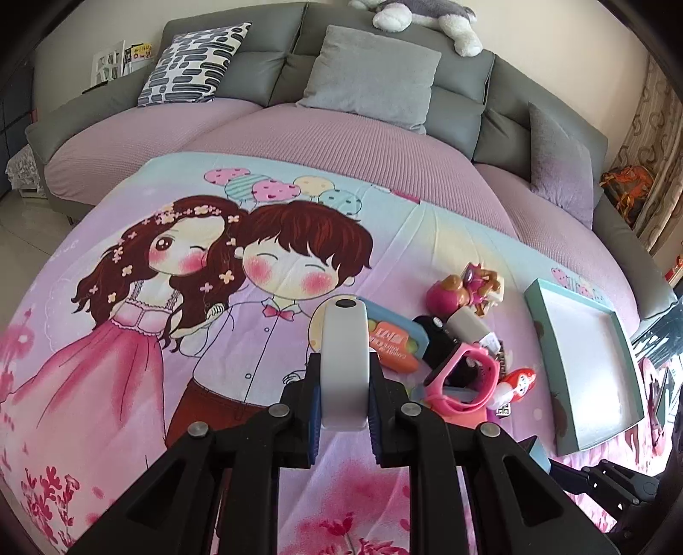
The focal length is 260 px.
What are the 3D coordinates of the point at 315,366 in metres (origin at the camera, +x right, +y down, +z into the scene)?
(-0.010, 0.030, 0.106)

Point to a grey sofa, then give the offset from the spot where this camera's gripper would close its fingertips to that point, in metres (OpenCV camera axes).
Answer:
[455,117], offset (0.413, -0.667, 0.586)

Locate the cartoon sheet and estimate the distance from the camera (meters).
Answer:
(128, 384), 0.140 meters

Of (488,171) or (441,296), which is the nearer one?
(441,296)

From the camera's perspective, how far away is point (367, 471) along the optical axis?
0.149m

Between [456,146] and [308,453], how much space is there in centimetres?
102.0

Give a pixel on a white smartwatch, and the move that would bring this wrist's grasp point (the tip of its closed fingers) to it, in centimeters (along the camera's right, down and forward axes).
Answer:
(344, 363), offset (0.2, -0.8, -3.2)

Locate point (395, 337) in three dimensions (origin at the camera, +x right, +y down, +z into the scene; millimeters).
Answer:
(42, 33, 198)

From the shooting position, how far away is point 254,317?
0.682 ft

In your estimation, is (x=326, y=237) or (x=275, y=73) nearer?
(x=326, y=237)

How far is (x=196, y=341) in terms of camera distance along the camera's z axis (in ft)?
0.589

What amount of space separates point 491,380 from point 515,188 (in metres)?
0.760

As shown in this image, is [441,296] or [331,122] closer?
[441,296]

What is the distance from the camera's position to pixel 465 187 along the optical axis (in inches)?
19.03

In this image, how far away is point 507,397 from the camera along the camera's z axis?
167mm

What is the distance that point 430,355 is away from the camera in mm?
208

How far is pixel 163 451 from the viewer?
0.122 m

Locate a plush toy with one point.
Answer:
(426, 17)

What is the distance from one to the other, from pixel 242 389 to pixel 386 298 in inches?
5.91

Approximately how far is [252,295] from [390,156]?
1.412 ft

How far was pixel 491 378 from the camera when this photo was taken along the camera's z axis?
6.78 inches
